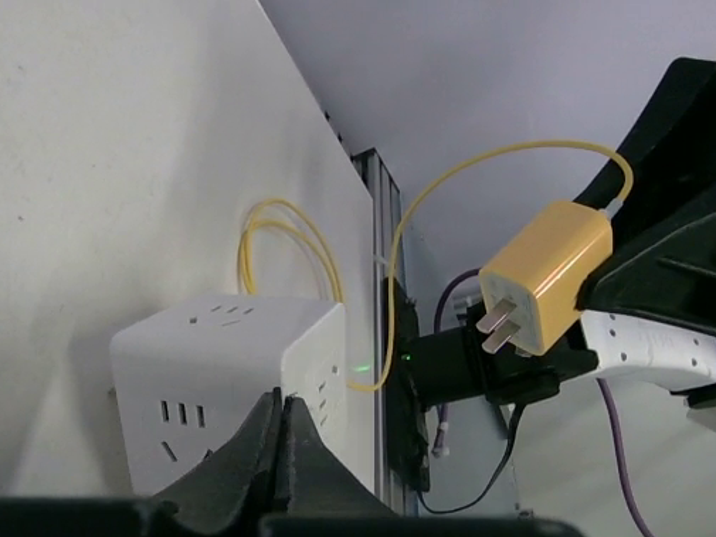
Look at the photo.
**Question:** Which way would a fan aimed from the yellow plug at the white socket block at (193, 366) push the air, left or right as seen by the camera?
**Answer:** Left.

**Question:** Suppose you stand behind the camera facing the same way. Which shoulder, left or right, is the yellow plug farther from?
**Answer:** Left.

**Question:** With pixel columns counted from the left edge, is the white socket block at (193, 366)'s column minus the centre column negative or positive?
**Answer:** Negative.

